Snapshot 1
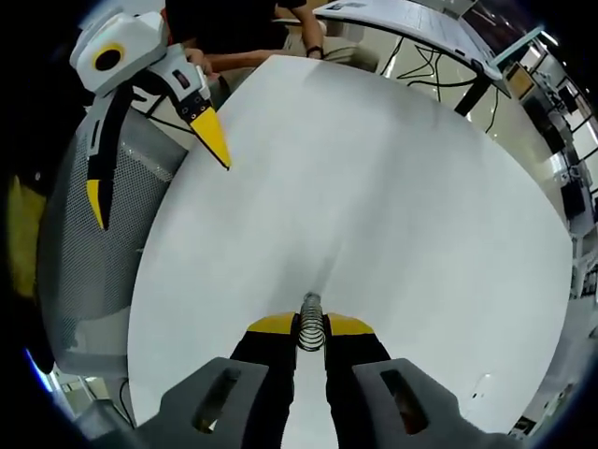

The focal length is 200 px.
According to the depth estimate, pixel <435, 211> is 21.2 centimetres from the camera.
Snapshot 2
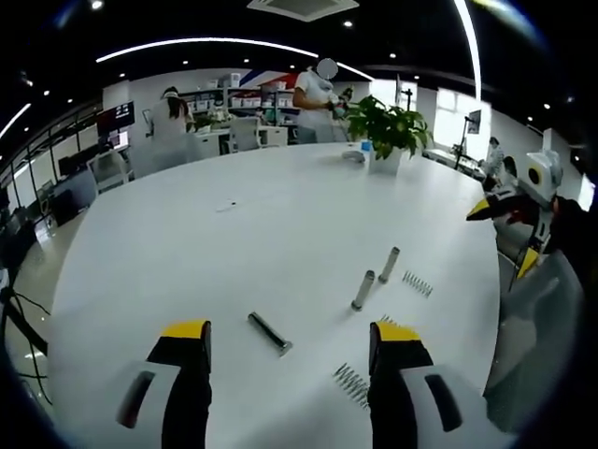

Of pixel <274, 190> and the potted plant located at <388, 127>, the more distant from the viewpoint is the potted plant located at <388, 127>.
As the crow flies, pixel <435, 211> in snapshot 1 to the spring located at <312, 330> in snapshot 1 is 20.9 centimetres.
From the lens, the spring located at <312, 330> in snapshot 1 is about 10.0 centimetres away.
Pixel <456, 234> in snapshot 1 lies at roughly 20.5 centimetres from the camera.
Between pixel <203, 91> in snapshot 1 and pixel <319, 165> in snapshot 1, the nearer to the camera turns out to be pixel <203, 91> in snapshot 1.
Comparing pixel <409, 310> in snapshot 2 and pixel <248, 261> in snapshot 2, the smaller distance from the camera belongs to pixel <409, 310> in snapshot 2.
